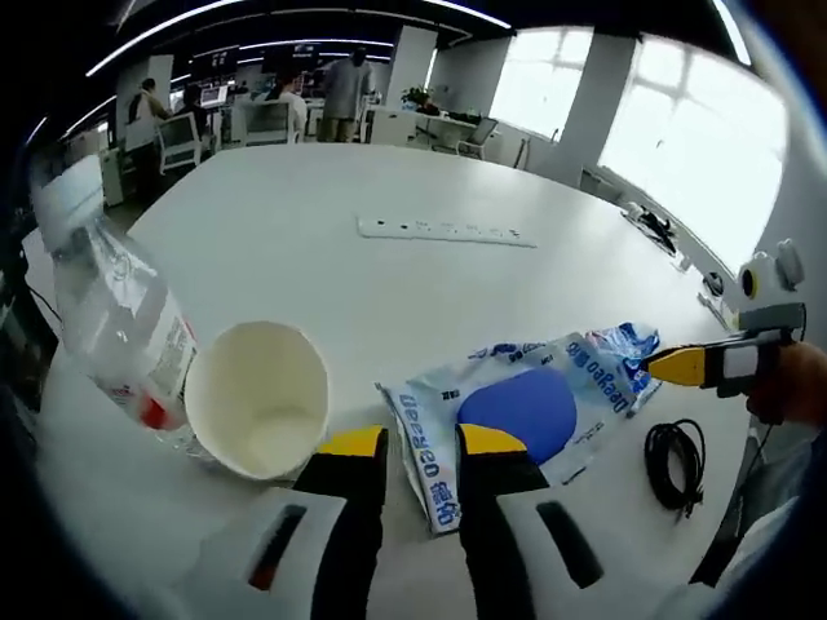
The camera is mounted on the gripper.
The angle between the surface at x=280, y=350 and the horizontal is 77°.
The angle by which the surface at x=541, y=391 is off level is 1°.
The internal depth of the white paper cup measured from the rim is 8 centimeters.
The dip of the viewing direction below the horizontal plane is 44°.
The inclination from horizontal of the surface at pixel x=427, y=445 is 5°.
